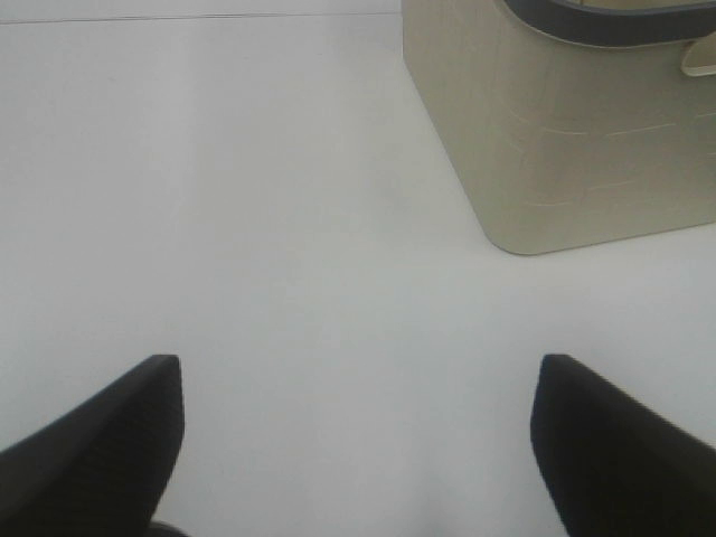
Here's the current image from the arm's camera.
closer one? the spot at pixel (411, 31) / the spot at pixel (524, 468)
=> the spot at pixel (524, 468)
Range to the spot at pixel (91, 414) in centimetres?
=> 9 centimeters
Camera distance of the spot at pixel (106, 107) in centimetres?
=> 57 centimeters
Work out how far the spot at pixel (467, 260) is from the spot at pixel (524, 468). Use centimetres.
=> 16 centimeters
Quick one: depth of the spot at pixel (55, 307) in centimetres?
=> 42 centimeters
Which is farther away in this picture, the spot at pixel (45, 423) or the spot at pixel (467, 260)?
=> the spot at pixel (467, 260)
